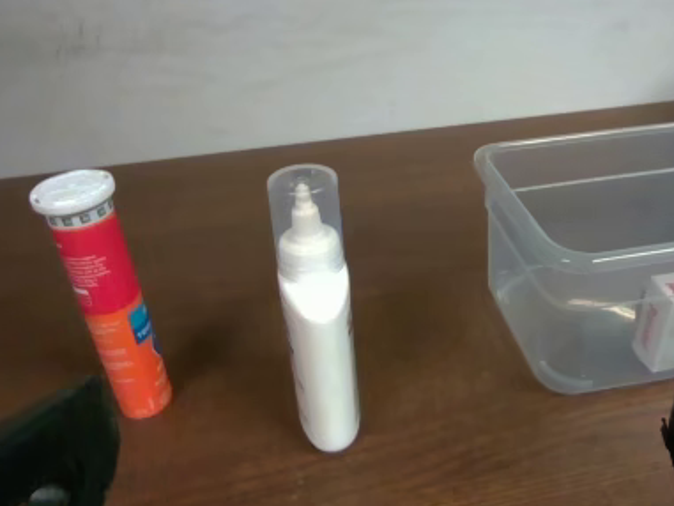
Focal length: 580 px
To tow the white bottle at (312, 259) over to the white cap at (71, 191), which way should the robot drag it, right or left?
left
Project the centers of the white bottle at (312, 259) and the white cap at (71, 191) onto the image's horizontal axis. Which end of the resulting interval, right or left, comes from the white bottle at (312, 259)?
right
Between saying the container at (627, 206) is on the photo's right and saying it is on the photo's left, which is accurate, the second or the first?
the first
